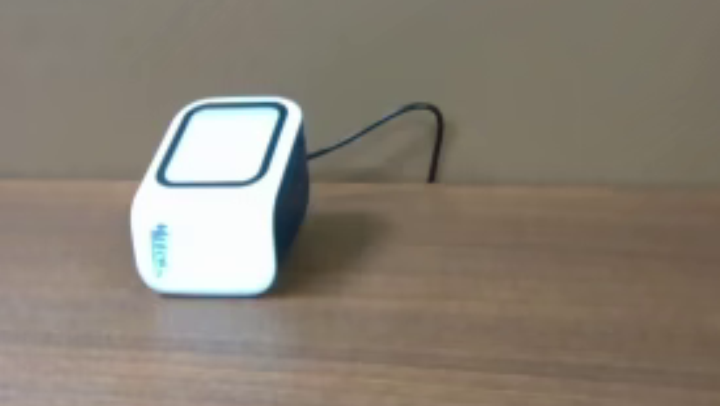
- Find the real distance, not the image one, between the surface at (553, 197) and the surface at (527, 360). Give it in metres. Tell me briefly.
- The distance of the surface at (553, 197) from the surface at (527, 360) is about 0.193 m.
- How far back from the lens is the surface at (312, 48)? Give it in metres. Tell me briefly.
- The estimated depth of the surface at (312, 48) from the camera is 0.623 m.
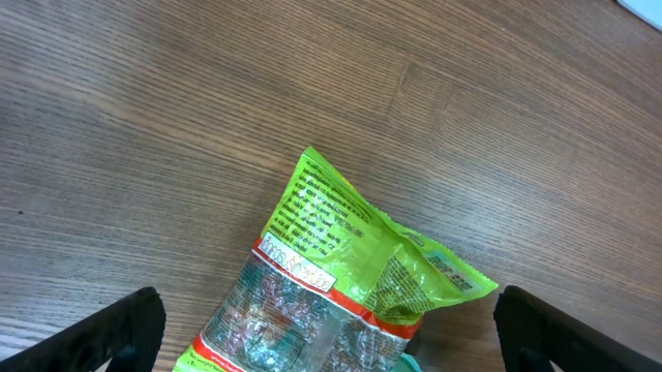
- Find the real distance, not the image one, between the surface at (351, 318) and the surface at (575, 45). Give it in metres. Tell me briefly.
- The distance of the surface at (351, 318) from the surface at (575, 45) is about 0.259 m.
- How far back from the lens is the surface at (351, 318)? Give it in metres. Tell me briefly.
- The estimated depth of the surface at (351, 318) from the camera is 0.192 m.
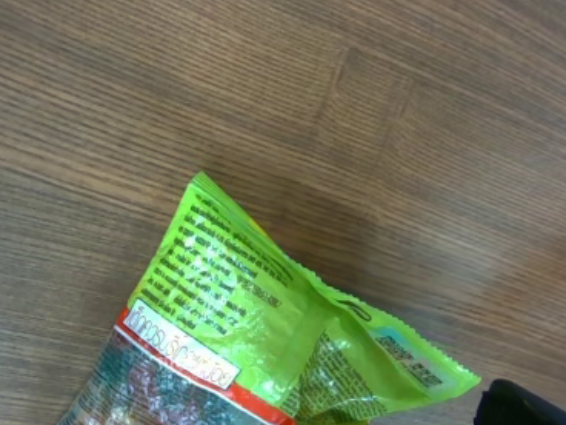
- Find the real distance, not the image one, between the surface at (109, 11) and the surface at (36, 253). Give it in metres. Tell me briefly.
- The distance of the surface at (109, 11) from the surface at (36, 253) is about 0.099 m.
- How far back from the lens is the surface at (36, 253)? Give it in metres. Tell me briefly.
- The estimated depth of the surface at (36, 253) from the camera is 0.191 m.
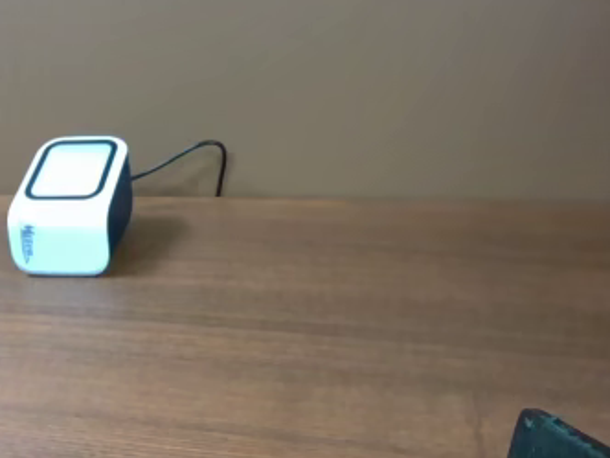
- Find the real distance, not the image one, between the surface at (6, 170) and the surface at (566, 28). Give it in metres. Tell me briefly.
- The distance of the surface at (6, 170) from the surface at (566, 28) is about 0.582 m.
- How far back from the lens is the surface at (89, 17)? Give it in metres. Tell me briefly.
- The estimated depth of the surface at (89, 17) from the camera is 0.557 m.
